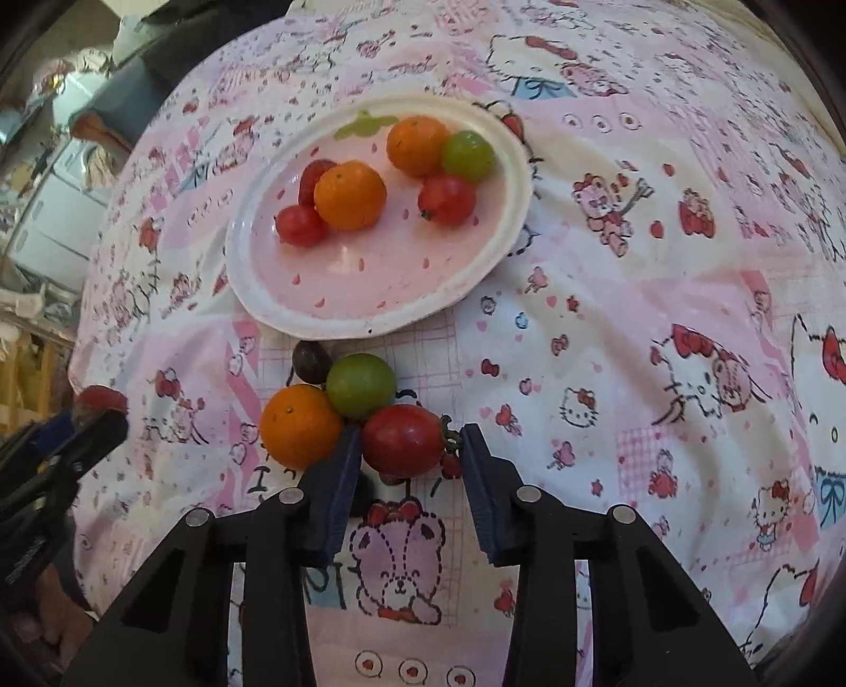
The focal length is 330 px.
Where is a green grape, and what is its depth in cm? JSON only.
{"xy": [361, 385], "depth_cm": 14.4}
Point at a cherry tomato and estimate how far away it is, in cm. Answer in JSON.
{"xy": [403, 439], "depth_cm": 11.8}
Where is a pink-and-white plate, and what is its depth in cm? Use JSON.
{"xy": [370, 275], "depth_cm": 18.7}
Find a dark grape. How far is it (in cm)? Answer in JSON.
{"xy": [311, 361], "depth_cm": 15.8}
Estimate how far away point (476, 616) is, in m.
0.102
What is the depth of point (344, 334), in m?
0.150
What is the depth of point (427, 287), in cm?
16.6
